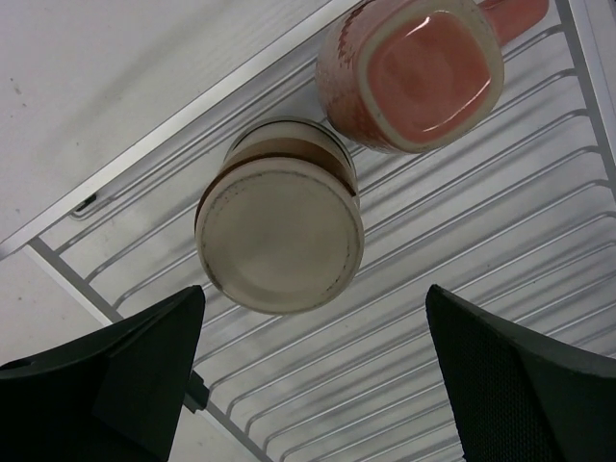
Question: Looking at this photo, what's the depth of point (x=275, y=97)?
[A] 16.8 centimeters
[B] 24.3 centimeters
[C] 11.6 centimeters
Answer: B

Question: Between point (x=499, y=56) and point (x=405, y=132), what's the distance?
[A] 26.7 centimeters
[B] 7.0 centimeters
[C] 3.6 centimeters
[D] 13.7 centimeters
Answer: C

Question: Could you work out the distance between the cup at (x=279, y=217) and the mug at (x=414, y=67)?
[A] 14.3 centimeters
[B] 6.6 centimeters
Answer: B

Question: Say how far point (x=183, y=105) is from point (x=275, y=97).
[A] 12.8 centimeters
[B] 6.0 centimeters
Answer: B

